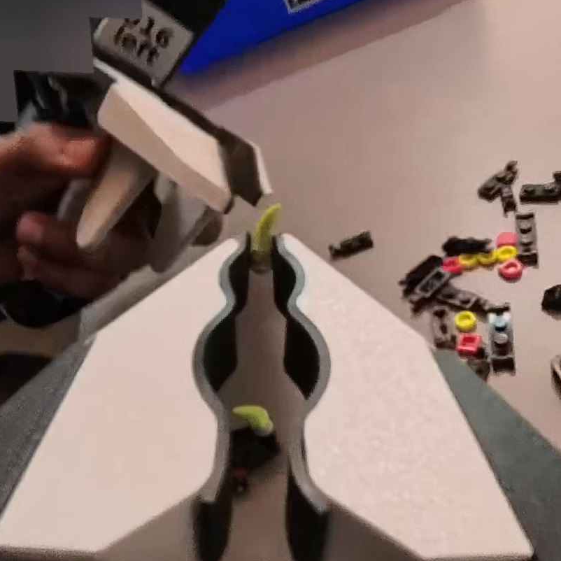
How far does the spot at (303, 338) lie from the point of view of this shot?
[A] 10.1 cm
[B] 5.1 cm
[C] 20.2 cm
[D] 2.6 cm
Answer: [A] 10.1 cm
How far does the spot at (31, 349) lie from the point of view of this shot?
[A] 32.1 cm
[B] 58.8 cm
[C] 17.5 cm
[D] 9.5 cm
Answer: [A] 32.1 cm
How far does the spot at (64, 541) lie from the point of view of this shot?
[A] 20.5 cm
[B] 6.4 cm
[C] 11.4 cm
Answer: [B] 6.4 cm
How far does the spot at (266, 380) lie from the point of view of this shot?
[A] 11.9 cm
[B] 25.3 cm
[C] 5.6 cm
Answer: [B] 25.3 cm
How far does the spot at (209, 469) lie from the point of view of this shot?
[A] 4.5 cm
[B] 7.3 cm
[C] 11.6 cm
Answer: [B] 7.3 cm
How far does the spot at (257, 302) lie from the point of view of this shot?
[A] 44.6 cm
[B] 29.0 cm
Answer: [B] 29.0 cm
What's the distance to the spot at (322, 384) from the camera position?
[A] 4.3 cm
[B] 8.8 cm
Answer: [B] 8.8 cm
